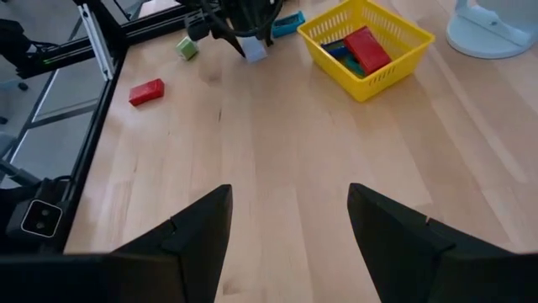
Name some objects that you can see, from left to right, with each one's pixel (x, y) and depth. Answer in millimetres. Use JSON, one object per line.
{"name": "red block", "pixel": [140, 94], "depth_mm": 488}
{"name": "blue plastic object", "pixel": [336, 49], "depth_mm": 401}
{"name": "red block", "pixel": [361, 43], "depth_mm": 374}
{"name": "yellow plastic basket", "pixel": [406, 43], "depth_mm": 370}
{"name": "light blue round base", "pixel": [466, 37], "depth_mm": 374}
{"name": "blue plastic object", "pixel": [490, 29], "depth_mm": 366}

